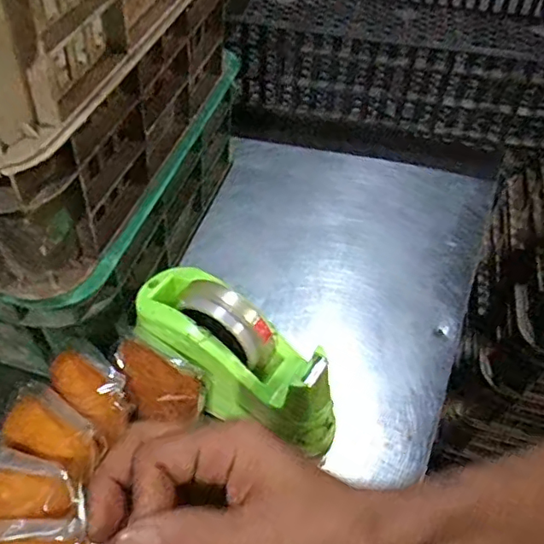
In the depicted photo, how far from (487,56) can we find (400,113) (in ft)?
0.48

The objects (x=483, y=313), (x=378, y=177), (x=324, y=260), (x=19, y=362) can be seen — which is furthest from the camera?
(x=483, y=313)

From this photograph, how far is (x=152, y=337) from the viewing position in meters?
0.49

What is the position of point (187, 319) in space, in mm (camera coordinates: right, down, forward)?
(-71, 40, 476)

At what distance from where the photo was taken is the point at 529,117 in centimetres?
77.4

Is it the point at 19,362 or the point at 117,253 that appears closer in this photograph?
the point at 117,253

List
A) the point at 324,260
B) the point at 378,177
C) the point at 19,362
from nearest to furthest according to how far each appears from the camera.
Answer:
the point at 19,362, the point at 324,260, the point at 378,177

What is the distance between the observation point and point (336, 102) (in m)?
0.83

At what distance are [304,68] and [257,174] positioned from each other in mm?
166

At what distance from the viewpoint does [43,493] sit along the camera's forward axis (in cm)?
40.1

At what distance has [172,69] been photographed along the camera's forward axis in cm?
51.7

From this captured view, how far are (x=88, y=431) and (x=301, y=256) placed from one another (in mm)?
329

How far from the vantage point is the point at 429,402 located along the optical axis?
22.12 inches

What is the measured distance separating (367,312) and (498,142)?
37.3 centimetres

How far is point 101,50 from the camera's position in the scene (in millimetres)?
417

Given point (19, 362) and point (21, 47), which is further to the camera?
point (19, 362)

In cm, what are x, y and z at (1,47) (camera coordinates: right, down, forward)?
(-14.8, -12.3, 31.5)

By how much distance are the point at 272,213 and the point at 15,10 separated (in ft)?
1.46

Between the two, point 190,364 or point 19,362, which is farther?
point 19,362

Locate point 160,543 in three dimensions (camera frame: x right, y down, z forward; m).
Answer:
(-0.043, 0.104, 0.217)

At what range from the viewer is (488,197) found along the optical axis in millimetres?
750

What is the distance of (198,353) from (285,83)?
1.600 feet

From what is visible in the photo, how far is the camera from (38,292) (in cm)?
45.2
